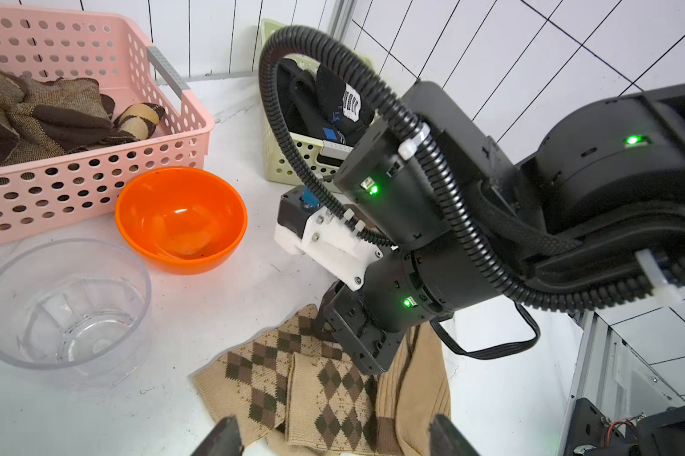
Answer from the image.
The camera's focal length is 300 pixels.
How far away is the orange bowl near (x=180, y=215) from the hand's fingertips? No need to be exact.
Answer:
28 cm
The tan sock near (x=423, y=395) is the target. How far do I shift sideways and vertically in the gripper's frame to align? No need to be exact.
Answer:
10 cm right / 17 cm down
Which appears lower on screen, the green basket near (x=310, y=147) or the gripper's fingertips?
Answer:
the gripper's fingertips
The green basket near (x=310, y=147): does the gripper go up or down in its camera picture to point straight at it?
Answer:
up
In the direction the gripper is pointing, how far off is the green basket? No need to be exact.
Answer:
34 cm
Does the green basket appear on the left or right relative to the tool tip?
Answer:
left
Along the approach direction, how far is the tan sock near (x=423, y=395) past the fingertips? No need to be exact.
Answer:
16 cm
